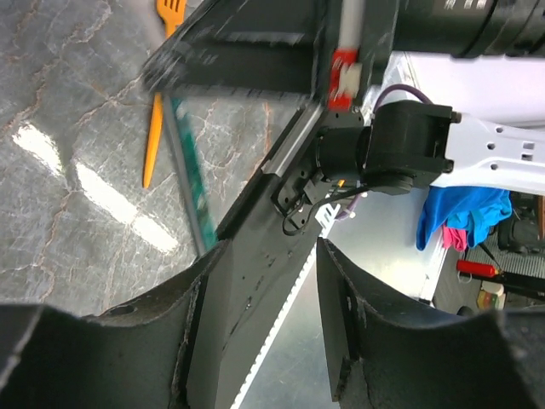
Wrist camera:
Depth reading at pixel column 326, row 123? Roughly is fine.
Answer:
410mm.
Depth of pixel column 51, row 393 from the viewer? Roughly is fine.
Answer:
36mm.
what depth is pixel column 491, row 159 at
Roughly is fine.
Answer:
295mm.
